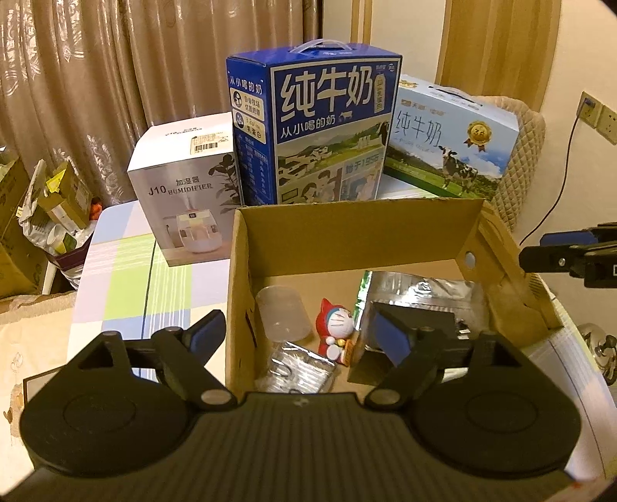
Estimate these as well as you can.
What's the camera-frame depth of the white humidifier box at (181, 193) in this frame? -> about 32.8 cm
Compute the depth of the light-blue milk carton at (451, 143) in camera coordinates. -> about 46.0 cm
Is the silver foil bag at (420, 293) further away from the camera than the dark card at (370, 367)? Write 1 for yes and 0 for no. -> 1
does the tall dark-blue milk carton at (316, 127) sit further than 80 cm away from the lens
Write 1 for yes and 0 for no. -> 0
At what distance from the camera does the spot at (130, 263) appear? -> about 41.8 cm
